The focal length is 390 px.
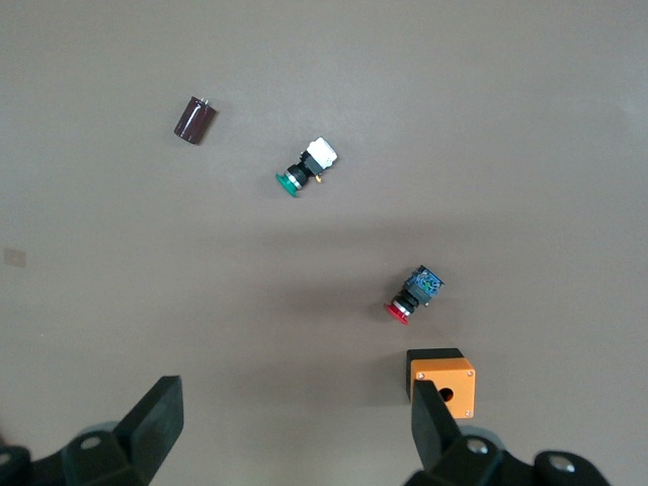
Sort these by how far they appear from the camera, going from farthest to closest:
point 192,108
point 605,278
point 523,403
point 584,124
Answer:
point 523,403
point 605,278
point 584,124
point 192,108

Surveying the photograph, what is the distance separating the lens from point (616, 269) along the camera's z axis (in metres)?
0.55

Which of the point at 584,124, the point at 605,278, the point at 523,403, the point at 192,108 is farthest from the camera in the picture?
the point at 523,403

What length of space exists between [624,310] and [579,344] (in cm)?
7.8

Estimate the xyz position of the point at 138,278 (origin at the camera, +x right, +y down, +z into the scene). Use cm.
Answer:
(-26.3, 4.8, 54.4)

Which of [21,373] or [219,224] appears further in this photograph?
[21,373]

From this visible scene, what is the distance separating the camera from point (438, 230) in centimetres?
53.2

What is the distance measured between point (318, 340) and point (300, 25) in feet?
1.37

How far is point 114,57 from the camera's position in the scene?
0.49m

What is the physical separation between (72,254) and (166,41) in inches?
12.29

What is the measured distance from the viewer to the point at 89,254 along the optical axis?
21.14 inches

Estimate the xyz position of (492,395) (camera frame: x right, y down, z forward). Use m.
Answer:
(0.248, 0.226, 0.582)

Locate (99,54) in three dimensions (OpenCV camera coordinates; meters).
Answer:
(-0.284, -0.238, 0.485)

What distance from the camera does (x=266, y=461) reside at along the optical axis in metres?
0.60

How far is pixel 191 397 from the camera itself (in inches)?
22.89

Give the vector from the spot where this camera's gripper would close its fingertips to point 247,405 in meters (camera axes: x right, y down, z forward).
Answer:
(-0.108, 0.181, 0.421)

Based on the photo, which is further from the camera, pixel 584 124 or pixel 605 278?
pixel 605 278

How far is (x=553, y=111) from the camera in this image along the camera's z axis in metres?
0.50

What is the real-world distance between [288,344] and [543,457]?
1.598 feet

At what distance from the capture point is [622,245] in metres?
0.54

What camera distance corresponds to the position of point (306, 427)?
0.59 meters

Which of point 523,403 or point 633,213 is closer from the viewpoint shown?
point 633,213

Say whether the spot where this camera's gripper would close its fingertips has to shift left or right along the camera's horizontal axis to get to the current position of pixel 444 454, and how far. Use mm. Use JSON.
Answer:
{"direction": "right", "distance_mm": 43}

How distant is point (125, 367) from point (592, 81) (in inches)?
29.48

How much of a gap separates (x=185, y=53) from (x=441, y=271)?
0.44 m

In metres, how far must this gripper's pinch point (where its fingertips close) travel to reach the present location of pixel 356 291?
0.39

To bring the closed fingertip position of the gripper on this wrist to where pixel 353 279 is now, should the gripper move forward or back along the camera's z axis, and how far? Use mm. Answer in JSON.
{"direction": "forward", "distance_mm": 382}
